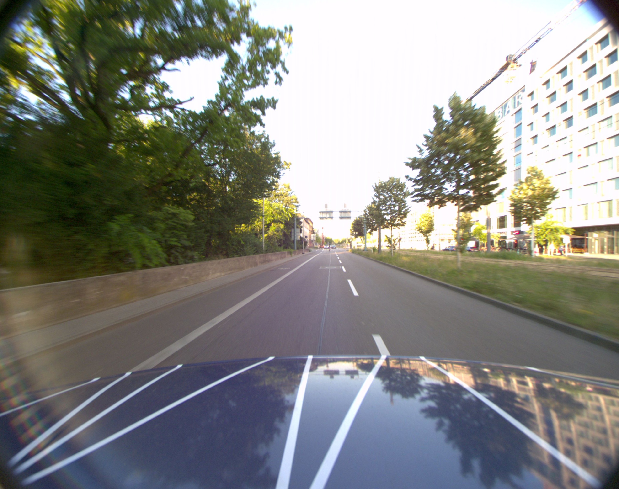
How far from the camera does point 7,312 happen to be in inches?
140

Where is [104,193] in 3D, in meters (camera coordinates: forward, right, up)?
(5.60, -5.30, 1.37)

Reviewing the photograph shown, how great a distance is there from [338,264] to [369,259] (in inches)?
235

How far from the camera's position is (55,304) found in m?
4.18

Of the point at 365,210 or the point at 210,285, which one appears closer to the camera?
the point at 210,285

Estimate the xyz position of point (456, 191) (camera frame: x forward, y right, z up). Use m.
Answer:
(9.47, 6.35, 2.43)

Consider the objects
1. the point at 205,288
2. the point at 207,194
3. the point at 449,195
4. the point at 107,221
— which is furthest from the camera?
the point at 207,194

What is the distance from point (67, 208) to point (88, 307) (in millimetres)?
3261

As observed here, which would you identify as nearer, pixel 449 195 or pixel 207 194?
pixel 449 195

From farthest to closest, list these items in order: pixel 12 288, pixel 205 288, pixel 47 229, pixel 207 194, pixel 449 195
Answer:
pixel 207 194 > pixel 449 195 > pixel 205 288 > pixel 47 229 > pixel 12 288

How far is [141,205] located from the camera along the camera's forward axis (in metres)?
7.08

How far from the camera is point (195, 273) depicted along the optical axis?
8.48 meters

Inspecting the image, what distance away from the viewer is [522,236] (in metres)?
39.9

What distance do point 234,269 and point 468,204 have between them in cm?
1177

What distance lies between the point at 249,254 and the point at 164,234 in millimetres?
6216

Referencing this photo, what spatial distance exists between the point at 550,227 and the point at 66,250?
150ft

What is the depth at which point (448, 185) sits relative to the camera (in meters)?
10.1

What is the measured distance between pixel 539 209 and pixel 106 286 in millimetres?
27307

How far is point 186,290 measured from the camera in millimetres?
7903

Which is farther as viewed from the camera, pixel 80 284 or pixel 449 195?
pixel 449 195

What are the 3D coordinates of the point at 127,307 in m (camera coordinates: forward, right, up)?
(5.65, -4.77, -1.57)

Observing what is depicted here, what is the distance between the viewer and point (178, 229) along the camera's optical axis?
9.23 m

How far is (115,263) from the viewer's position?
21.4ft
